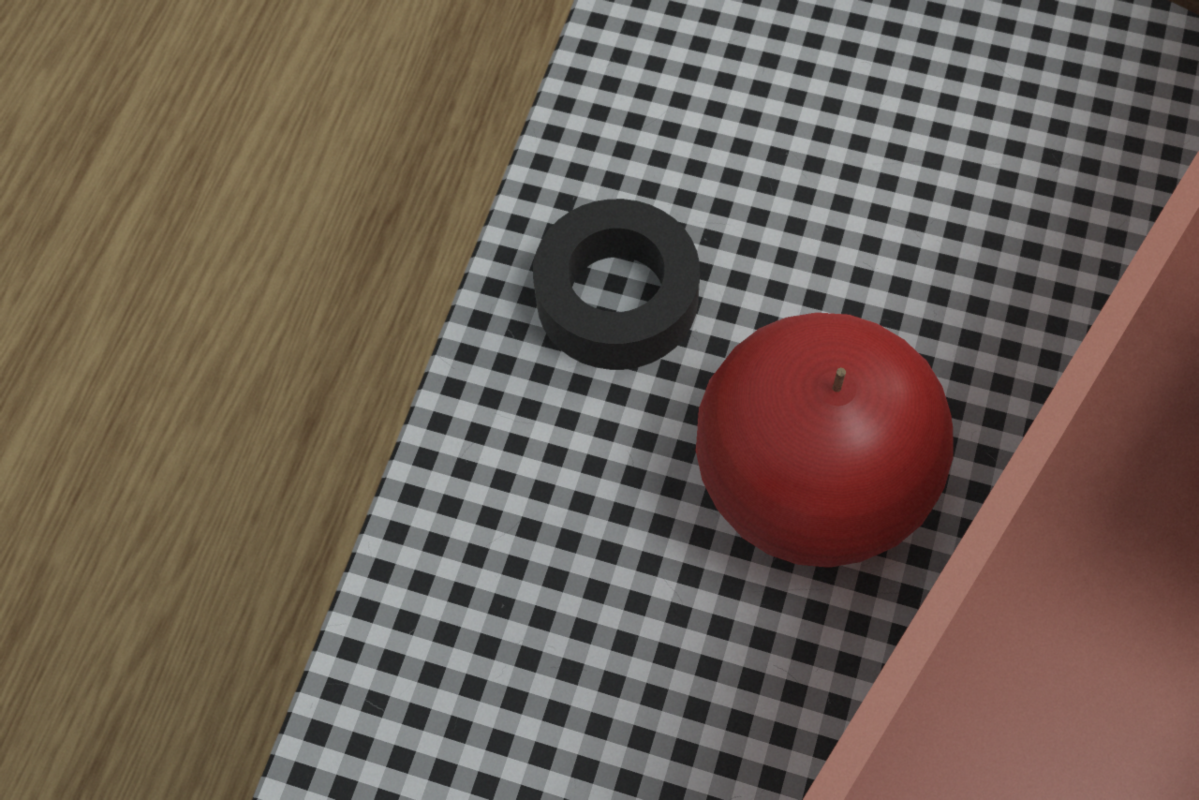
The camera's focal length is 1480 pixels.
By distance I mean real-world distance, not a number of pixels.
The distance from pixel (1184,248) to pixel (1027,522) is 11.8 centimeters.
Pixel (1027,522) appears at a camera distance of 46.5 centimeters.
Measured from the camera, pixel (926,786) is 43.1 centimeters away.
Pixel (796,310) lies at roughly 50.3 centimeters from the camera.
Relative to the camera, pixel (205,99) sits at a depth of 129.3 centimeters.
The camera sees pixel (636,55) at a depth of 55.1 centimeters.
